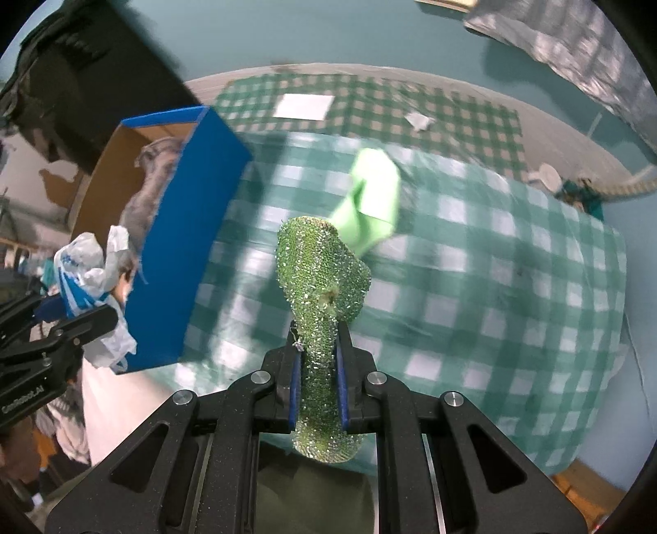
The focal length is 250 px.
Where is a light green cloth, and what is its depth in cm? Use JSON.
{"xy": [364, 219], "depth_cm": 23.8}
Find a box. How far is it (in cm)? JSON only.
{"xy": [213, 160], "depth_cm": 25.6}
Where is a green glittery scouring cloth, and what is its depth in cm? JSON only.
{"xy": [325, 282], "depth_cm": 10.7}
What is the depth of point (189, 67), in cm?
75.9
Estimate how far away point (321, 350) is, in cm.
10.0
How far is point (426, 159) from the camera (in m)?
0.272
